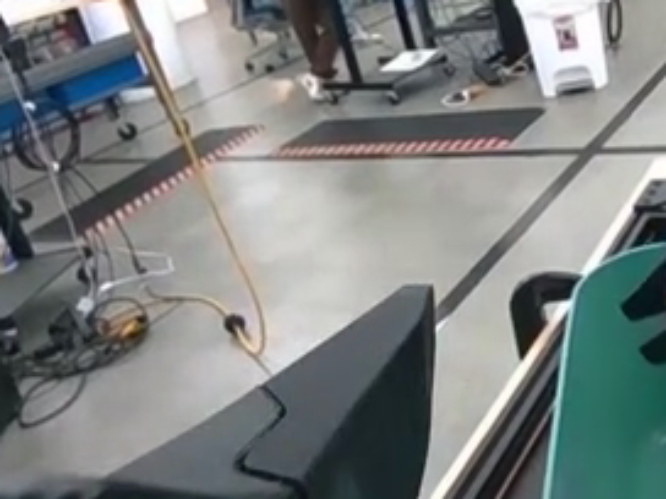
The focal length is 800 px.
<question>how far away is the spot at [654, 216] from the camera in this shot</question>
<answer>around 68.2 centimetres</answer>
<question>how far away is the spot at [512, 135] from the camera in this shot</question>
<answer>around 345.7 centimetres</answer>
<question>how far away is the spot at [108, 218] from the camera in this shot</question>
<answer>around 392.2 centimetres</answer>
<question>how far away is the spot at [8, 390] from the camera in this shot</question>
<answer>around 267.9 centimetres</answer>
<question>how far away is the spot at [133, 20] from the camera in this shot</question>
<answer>around 463.1 centimetres</answer>
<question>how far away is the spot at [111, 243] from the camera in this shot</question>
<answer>around 363.5 centimetres</answer>
